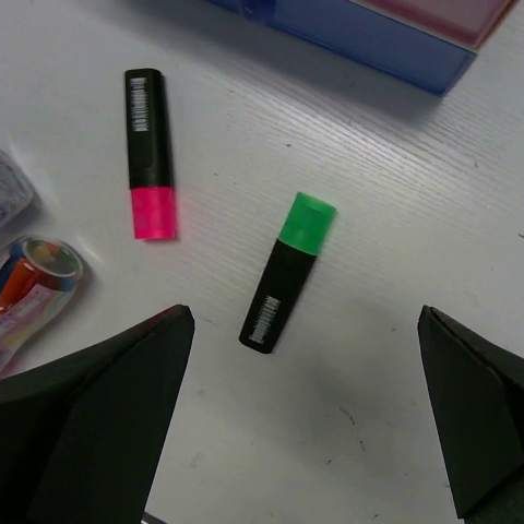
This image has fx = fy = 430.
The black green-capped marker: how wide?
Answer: 2.5 centimeters.
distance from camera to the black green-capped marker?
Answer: 26.0 centimeters.
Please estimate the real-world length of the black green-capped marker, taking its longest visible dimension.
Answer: 10.3 centimeters.
